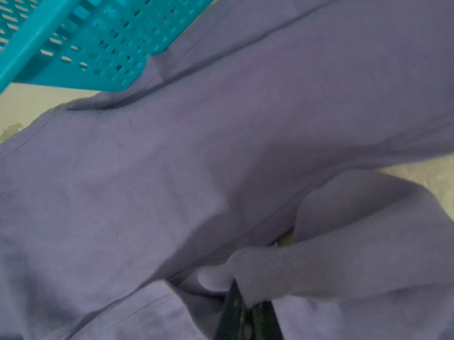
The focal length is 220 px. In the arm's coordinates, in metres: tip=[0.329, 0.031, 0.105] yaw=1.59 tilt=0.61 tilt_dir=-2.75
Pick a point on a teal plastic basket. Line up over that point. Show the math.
Teal plastic basket: at (38, 50)
Spot straight below the gripper: (274, 245)
Gap right in the image ~ -0.112 m
Gap up in the image ~ 0.109 m
Image right, in the arm's axes = (cos(yaw), sin(yaw)) = (cos(1.59), sin(1.59)) = (-0.019, 1.000)
Image up, in the arm's axes = (-sin(yaw), cos(yaw)) = (-1.000, -0.019)
Move = gap right * image right + gap up * image up = -0.112 * (-0.019, 1.000) + 0.109 * (-1.000, -0.019) = (-0.107, -0.114) m
Goal = tip + move = (0.329, 0.031) + (-0.107, -0.114) = (0.222, -0.083) m
Length of the move = sqrt((-0.107)**2 + (-0.114)**2) = 0.156 m
Lined up before the move (within 0.02 m)? 0.156 >= 0.02, so no
